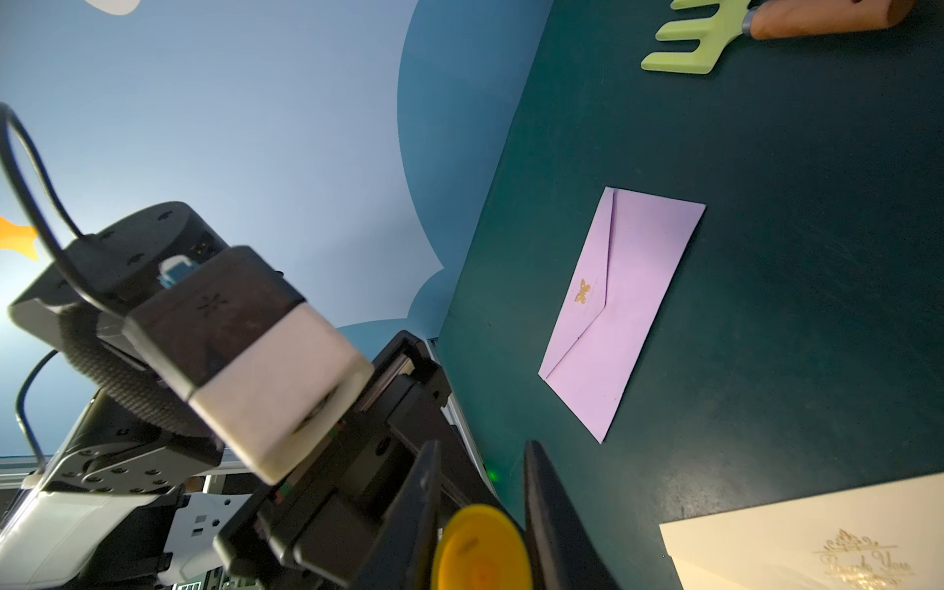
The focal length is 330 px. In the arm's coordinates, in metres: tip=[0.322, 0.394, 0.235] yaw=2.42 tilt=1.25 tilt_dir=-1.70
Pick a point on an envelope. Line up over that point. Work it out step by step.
Envelope: at (740, 541)
Where the gripper would land: (801, 455)
Offset right in the picture ≈ -0.046 m
Offset up in the picture ≈ -0.047 m
Picture right, in the arm's axes = (cos(yaw), sin(yaw)) = (cos(2.42), sin(2.42)) = (-0.751, 0.661)
Picture up, in the arm's axes = (-sin(yaw), cos(yaw)) = (-0.661, -0.751)
Move = offset right × picture right + offset up × picture up = -0.046 × (-0.751, 0.661) + (-0.047) × (-0.661, -0.751) = (0.066, 0.005) m
Goal = tip + move = (0.322, 0.394) + (0.066, 0.005) = (0.388, 0.399) m
Distance to move = √(0.066² + 0.005²) = 0.066 m
Lined up already (within 0.02 m)? 0.066 ≥ 0.02, so no
